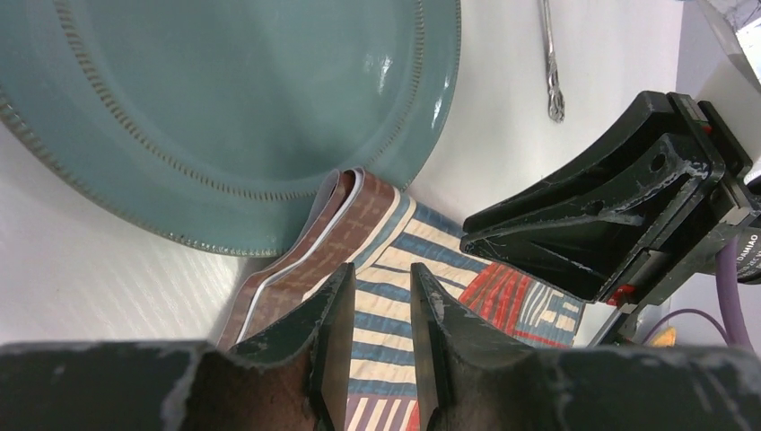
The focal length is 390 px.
(1) Relative to the gripper, is the teal plate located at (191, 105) on the left? Format: JSON
Solution: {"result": true}
(2) How far is the silver fork beyond where the jaws currently end, along the gripper axis? Answer in millimetres. Format: JSON
Solution: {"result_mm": 233}
(3) Is the silver fork located on the left relative to the gripper in this image? Format: JSON
Solution: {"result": false}
